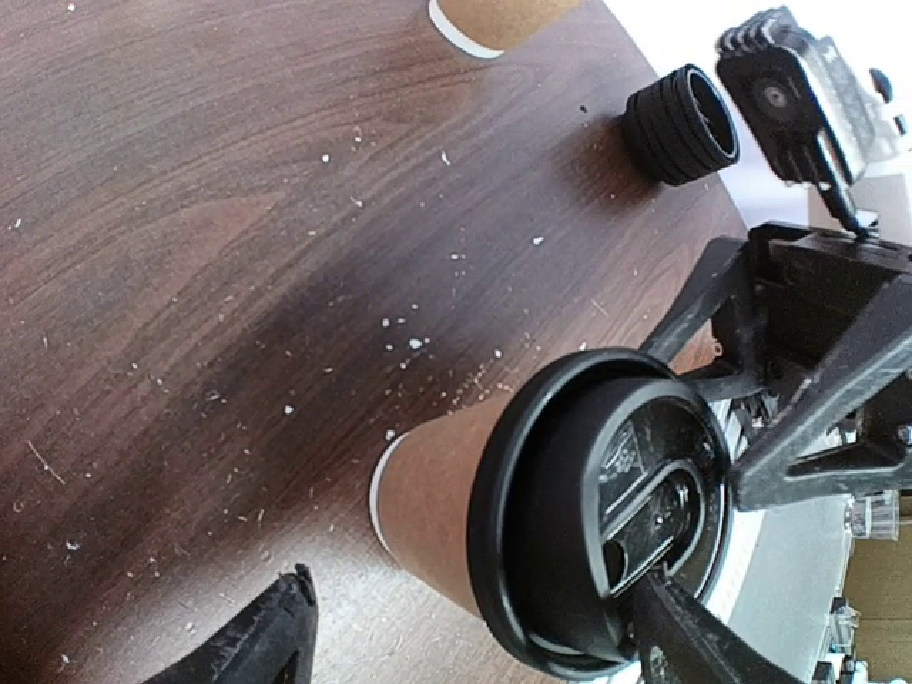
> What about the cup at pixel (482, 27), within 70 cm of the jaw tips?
Yes.
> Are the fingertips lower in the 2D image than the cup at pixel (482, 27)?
Yes.
